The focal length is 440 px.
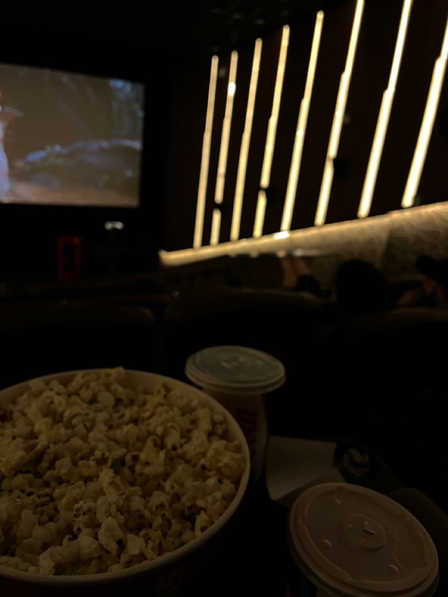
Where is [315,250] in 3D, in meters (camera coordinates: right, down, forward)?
(0.62, -0.32, 2.99)

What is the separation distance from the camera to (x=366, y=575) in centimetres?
40

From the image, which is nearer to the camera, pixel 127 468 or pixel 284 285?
pixel 127 468

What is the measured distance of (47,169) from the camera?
15.0 ft

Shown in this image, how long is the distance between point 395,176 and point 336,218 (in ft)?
2.04

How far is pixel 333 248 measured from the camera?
2861mm

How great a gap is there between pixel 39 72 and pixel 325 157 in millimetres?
2985

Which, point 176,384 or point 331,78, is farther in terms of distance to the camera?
point 331,78

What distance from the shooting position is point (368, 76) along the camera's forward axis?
280cm

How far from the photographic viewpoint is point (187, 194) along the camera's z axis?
4.96 metres

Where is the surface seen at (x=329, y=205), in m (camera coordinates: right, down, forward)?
(0.76, -0.67, 3.21)

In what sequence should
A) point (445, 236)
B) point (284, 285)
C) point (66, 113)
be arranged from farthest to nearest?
point (66, 113) > point (284, 285) > point (445, 236)

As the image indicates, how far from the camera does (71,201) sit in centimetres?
473

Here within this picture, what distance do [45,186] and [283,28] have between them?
8.97ft

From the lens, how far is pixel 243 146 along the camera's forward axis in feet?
13.8

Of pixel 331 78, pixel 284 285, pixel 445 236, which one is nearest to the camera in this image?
pixel 445 236

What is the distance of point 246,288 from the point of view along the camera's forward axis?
1215mm

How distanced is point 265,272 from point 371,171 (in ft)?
3.55

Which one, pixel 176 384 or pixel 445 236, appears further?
pixel 445 236

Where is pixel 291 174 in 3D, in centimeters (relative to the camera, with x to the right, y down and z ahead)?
(55, -102, 363)

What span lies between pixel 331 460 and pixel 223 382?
0.21 meters

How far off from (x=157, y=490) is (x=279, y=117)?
3729 mm

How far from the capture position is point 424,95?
2.33m
